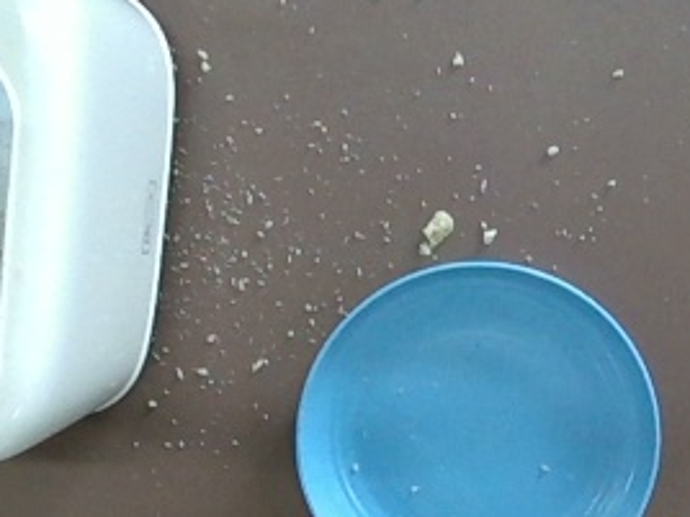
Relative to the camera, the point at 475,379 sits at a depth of 55 centimetres.
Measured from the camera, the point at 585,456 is 54 centimetres away.
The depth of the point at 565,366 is 54 centimetres.
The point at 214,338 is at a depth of 56 centimetres.
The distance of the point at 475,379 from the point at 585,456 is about 8 centimetres.
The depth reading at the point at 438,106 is 55 centimetres.
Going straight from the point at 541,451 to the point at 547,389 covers 4 centimetres.
